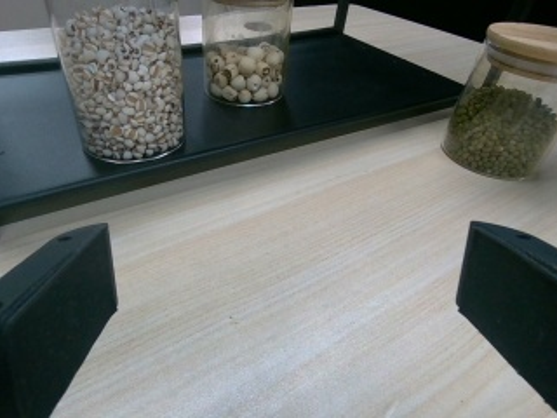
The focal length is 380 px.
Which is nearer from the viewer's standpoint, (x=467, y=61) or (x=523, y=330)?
(x=523, y=330)

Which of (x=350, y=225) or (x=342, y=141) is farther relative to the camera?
(x=342, y=141)

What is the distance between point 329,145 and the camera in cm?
29.6

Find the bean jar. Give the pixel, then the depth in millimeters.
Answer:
(526, 105), 247 millimeters

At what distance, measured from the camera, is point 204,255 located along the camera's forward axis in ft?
0.625

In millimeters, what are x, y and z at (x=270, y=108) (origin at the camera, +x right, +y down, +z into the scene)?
(-7, -83, 315)

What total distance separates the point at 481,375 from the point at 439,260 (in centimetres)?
6.5

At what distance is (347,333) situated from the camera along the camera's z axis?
16.5 cm

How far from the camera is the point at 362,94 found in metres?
0.357

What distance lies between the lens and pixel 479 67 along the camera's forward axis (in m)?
0.257

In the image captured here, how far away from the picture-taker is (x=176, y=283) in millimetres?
175

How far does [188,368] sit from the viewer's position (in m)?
0.143

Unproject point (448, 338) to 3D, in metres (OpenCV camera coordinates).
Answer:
(0.074, 0.057, 0.169)

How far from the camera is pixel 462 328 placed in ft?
0.570

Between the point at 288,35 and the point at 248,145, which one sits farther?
the point at 288,35

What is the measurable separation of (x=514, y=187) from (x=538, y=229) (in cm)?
4.7

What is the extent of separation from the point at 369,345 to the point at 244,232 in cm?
8.6
